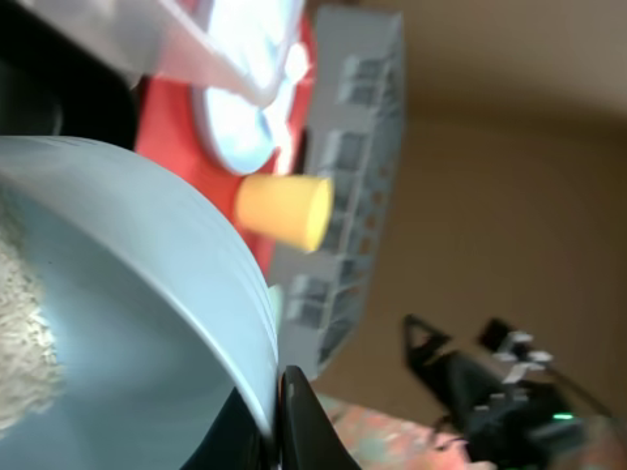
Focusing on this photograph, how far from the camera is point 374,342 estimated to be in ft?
3.713

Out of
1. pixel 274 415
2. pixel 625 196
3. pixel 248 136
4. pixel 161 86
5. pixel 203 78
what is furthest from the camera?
pixel 625 196

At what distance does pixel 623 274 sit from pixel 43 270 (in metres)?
1.199

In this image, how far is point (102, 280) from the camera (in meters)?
0.123

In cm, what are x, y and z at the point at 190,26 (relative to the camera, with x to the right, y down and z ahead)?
(-3.8, -6.3, 12.5)

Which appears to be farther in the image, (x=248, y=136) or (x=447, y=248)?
(x=447, y=248)

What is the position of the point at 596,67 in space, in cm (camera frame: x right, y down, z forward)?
(46.1, -27.5, 73.1)

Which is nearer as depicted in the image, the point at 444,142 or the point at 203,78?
the point at 203,78

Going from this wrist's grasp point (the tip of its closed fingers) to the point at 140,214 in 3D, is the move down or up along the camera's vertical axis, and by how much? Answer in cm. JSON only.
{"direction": "up", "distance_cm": 3.8}

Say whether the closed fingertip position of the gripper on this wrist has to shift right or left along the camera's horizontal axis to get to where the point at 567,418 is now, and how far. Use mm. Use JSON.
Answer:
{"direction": "right", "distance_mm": 301}

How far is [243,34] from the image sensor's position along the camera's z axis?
0.191m

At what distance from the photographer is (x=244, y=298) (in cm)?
9.0

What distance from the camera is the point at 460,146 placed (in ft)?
3.654

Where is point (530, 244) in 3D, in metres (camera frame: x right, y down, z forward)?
(0.522, 0.024, 1.067)

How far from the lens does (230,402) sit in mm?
72

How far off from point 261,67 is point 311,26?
38.6cm

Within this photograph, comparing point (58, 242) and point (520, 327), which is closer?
point (58, 242)

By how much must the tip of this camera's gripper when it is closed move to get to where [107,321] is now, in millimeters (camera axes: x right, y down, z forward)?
(-56, -6, 35)

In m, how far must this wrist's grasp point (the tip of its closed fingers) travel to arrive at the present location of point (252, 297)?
0.021

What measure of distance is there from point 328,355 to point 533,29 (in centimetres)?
59.5

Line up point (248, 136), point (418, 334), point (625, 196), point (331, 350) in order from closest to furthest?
1. point (248, 136)
2. point (418, 334)
3. point (331, 350)
4. point (625, 196)

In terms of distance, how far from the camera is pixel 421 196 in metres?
1.125

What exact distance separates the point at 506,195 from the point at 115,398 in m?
1.107

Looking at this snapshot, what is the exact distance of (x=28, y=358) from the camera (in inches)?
4.86

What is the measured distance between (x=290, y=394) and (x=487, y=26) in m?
0.748

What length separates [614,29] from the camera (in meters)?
0.634

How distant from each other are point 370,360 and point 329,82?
2.641ft
